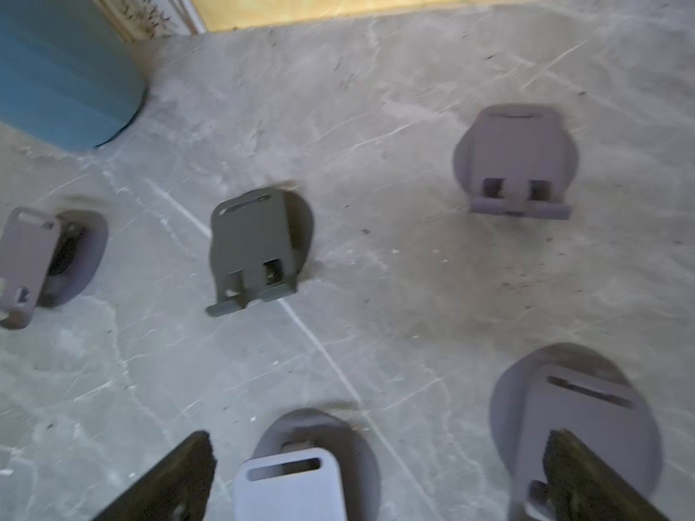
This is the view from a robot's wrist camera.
What's the camera's distance to the surface at (623, 467)?
[1] 106mm
[2] 158mm
[2] 158mm
Please tell me the depth of the surface at (366, 364) as seen from the camera.
[1] 462mm
[2] 961mm
[3] 1998mm
[4] 222mm
[4] 222mm
distance camera the surface at (411, 144)
[1] 600mm
[2] 124mm
[3] 273mm
[3] 273mm
Camera distance of the surface at (402, 363)?
[1] 139mm
[2] 217mm
[2] 217mm
Range to the surface at (302, 151)?
[1] 58mm
[2] 100mm
[3] 172mm
[4] 296mm
[4] 296mm
Not the pixel distance, the real one: how far is the surface at (402, 363) from the surface at (366, 364)?
23mm
What's the distance from my viewpoint to the surface at (86, 135)?
[1] 329mm
[2] 201mm
[1] 329mm
Measure the straight-line distance from the surface at (34, 251) to the surface at (302, 151).
[1] 2026mm
[2] 976mm
[3] 226mm
[4] 470mm
[3] 226mm
